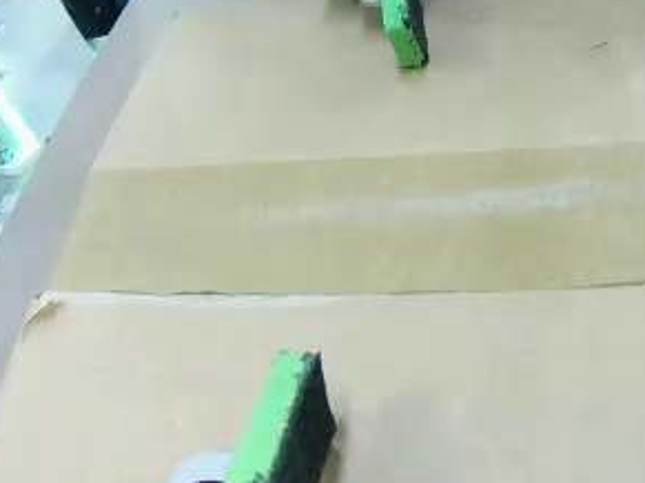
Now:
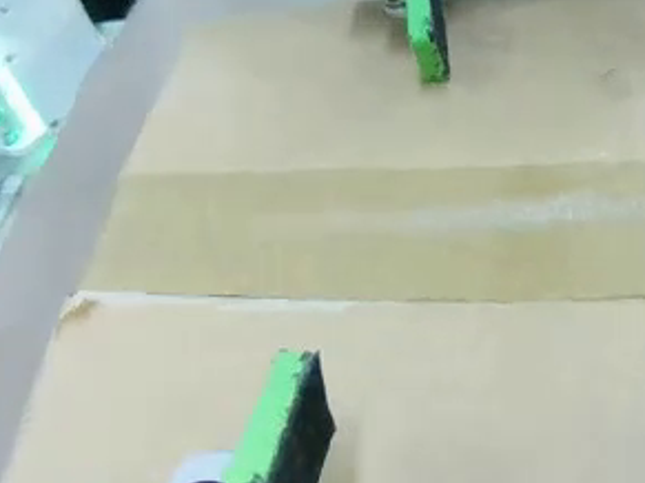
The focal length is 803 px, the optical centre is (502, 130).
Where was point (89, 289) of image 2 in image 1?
[56, 289]
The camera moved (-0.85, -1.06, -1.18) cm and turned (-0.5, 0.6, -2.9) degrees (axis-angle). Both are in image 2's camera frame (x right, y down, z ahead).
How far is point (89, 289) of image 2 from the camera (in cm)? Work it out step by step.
Match in image 1: (56, 289)
Lens distortion: too large to triangulate
Estimated depth ~ 20.7 cm
